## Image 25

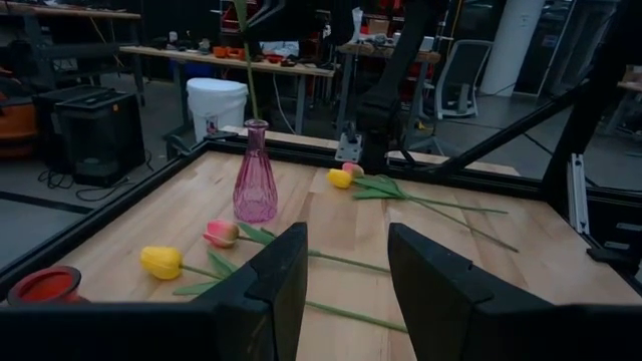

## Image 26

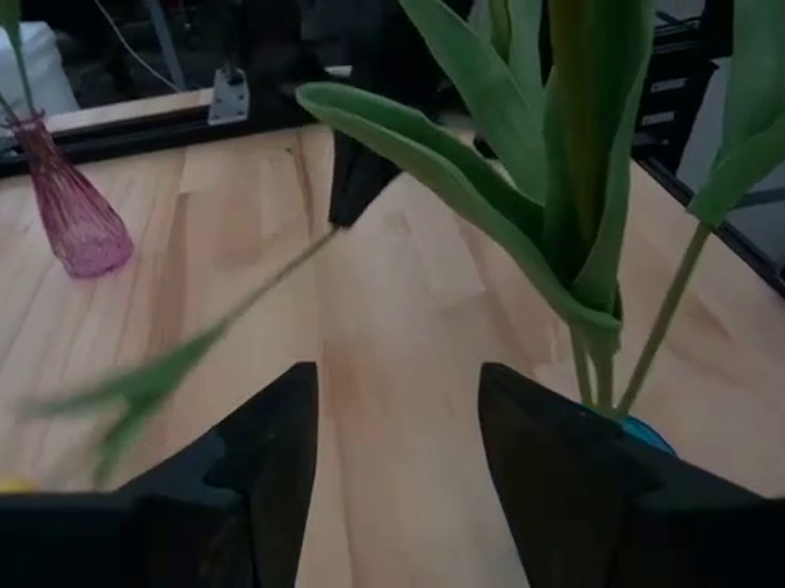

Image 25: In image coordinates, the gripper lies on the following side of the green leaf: right.
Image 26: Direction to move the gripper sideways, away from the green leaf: left.
